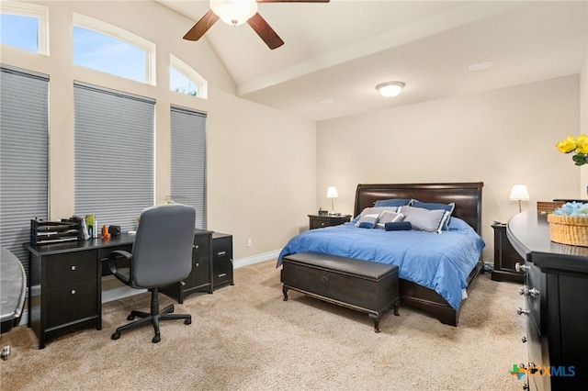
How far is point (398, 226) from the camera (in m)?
3.801
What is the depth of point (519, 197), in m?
3.793
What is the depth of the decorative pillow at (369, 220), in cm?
419.5
